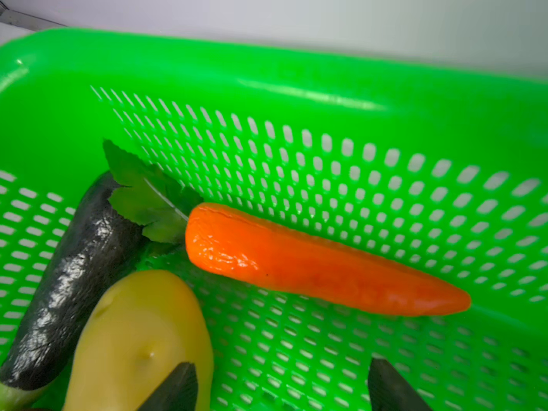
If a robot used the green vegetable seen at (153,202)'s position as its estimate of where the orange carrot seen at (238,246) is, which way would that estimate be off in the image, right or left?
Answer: left
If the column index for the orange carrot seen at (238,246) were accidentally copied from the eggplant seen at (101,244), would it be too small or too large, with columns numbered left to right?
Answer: too small
